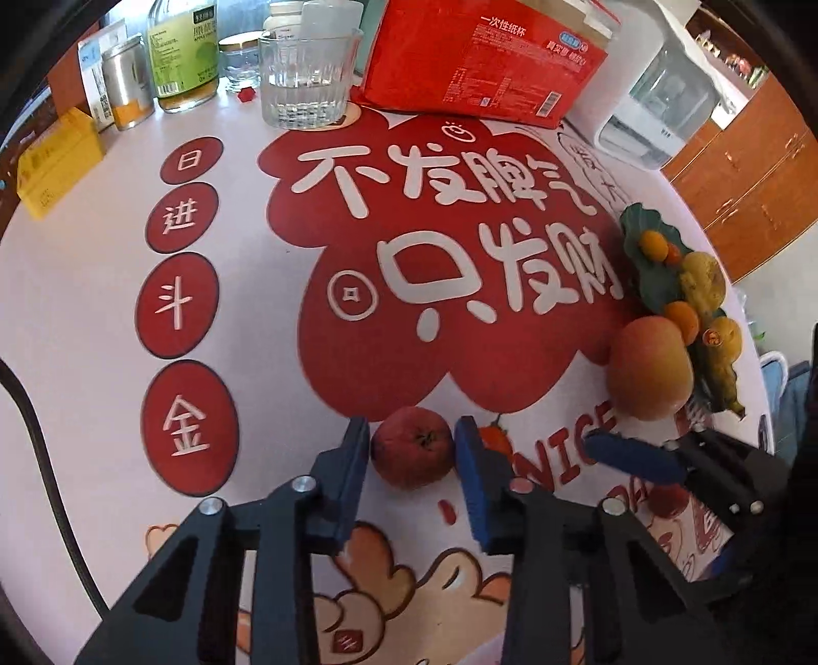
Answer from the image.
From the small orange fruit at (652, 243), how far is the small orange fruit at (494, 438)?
I get 0.274 m.
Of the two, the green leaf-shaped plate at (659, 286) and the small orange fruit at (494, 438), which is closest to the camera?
The small orange fruit is closer to the camera.
